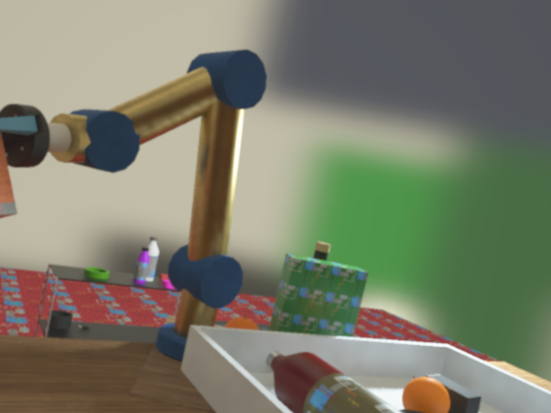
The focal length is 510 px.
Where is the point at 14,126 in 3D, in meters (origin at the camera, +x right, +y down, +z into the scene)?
(-0.317, -0.097, 0.610)

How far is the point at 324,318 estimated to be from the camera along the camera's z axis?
1008mm

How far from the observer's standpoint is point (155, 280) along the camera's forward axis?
220.4cm

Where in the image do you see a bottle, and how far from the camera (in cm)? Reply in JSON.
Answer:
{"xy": [345, 410], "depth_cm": 61.5}

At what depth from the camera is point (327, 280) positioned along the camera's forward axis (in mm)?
1004

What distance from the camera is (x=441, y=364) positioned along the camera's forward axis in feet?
3.62

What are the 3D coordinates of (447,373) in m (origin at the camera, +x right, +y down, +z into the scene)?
(0.360, 0.352, 1.091)

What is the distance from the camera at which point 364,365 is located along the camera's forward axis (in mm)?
994

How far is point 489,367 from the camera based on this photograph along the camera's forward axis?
101.5 centimetres

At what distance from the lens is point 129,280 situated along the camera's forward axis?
2.09m

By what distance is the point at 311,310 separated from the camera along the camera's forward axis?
1001 mm
